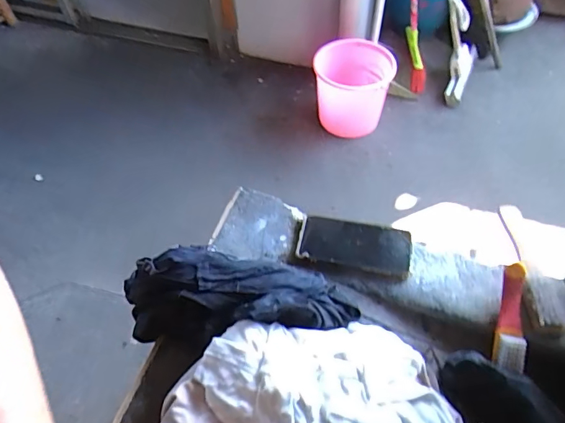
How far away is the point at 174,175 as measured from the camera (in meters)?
1.976

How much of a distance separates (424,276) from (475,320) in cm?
7.9

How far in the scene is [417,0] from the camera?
1940 millimetres

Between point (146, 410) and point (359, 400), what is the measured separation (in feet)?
0.757

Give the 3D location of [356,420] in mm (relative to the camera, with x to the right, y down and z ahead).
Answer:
(67, 188, 408)

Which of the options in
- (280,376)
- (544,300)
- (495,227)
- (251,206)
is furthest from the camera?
(495,227)

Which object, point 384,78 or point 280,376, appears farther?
point 384,78

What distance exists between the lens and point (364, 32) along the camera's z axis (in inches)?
77.52

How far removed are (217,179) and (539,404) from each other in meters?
1.567

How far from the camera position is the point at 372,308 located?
1.928 ft

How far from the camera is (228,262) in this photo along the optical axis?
508 mm

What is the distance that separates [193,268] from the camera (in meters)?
0.500

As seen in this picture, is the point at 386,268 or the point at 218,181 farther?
the point at 218,181

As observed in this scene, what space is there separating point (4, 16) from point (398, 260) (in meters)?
2.628

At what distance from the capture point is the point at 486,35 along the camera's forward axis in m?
1.988

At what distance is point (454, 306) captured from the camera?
568 millimetres

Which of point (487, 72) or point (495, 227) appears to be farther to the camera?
point (487, 72)

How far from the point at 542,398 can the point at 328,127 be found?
1.520 meters

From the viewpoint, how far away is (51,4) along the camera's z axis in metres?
2.449

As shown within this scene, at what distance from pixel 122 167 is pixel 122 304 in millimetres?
816

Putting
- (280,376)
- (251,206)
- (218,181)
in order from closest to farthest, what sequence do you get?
(280,376), (251,206), (218,181)

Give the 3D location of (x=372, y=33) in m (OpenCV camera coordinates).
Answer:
(0.387, -0.770, 1.960)

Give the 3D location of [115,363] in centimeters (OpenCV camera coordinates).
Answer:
(-46.8, 42.8, 127.5)
